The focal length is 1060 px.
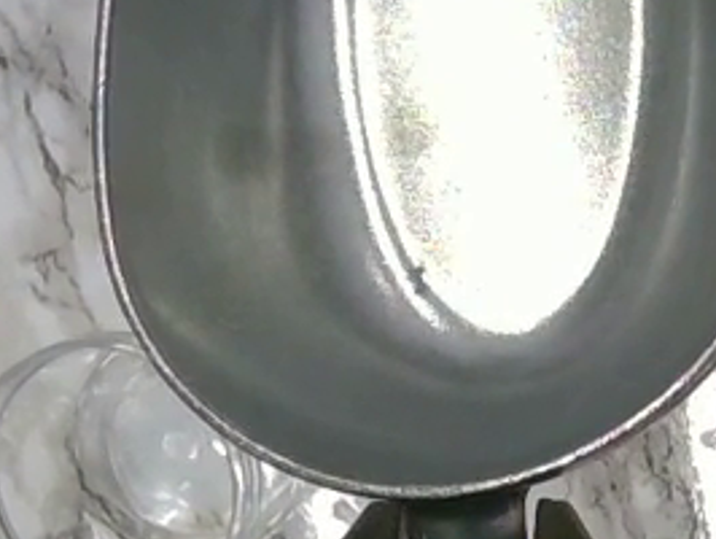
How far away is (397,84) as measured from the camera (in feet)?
0.48

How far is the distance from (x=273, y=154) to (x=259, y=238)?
0.48 inches

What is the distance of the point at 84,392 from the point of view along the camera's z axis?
366 millimetres

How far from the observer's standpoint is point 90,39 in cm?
36.2

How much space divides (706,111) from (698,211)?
1.3cm

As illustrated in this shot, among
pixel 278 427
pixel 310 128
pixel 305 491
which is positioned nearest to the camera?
pixel 278 427

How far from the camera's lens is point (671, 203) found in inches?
5.19

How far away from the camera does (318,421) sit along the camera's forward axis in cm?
12.2

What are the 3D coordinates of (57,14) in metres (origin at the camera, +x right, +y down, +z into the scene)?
(-0.094, -0.080, 0.364)

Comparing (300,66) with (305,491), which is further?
(305,491)

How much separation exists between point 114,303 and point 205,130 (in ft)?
0.76

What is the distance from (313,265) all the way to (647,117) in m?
0.05

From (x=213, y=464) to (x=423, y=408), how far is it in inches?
9.59

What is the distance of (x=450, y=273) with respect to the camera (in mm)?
143

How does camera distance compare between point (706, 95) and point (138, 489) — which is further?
point (138, 489)

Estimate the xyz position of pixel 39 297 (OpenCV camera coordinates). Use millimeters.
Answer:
(-104, 10, 369)

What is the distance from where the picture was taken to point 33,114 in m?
0.37

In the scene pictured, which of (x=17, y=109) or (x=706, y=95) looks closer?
(x=706, y=95)

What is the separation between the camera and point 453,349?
138 mm

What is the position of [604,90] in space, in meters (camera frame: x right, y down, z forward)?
(0.033, -0.024, 0.140)

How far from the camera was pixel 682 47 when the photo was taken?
133 mm

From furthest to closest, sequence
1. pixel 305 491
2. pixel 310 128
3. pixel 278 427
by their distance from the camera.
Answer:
pixel 305 491
pixel 310 128
pixel 278 427

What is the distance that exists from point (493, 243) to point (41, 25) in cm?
26.3
